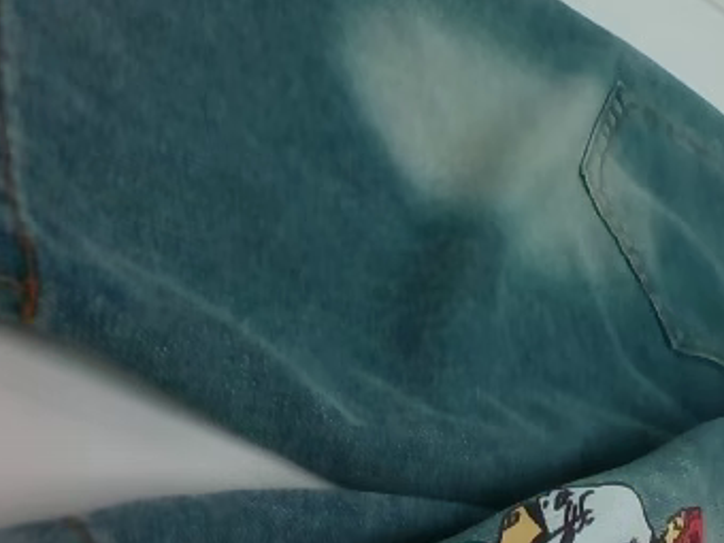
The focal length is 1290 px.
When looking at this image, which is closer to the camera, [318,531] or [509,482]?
[318,531]

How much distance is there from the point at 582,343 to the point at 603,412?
0.077 feet

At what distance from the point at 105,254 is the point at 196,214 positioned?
1.33 inches

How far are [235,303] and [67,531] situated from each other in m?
0.076

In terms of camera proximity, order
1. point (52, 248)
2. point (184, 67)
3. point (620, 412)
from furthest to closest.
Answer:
1. point (620, 412)
2. point (184, 67)
3. point (52, 248)

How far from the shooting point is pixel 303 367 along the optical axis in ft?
0.920

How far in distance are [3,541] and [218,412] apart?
0.059 metres

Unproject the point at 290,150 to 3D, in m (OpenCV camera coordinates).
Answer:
(-0.017, -0.029, 0.315)

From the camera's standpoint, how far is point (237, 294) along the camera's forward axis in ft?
0.917

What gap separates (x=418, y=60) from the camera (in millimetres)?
383

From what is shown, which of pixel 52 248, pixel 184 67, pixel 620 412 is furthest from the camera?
pixel 620 412

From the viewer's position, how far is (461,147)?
0.378 metres

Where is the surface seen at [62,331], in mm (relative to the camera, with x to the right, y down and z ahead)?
(-53, 11, 237)

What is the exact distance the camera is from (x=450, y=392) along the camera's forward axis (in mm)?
312

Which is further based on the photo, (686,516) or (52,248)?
(686,516)

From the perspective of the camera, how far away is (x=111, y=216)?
0.258m

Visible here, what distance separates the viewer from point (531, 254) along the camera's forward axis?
0.381 meters

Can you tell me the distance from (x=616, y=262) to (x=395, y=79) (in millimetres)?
104

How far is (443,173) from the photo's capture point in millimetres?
364

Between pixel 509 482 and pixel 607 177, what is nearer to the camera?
pixel 509 482

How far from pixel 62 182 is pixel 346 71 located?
118 mm

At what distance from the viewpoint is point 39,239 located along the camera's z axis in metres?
0.238

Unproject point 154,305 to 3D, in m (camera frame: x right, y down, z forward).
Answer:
(-0.039, 0.006, 0.250)
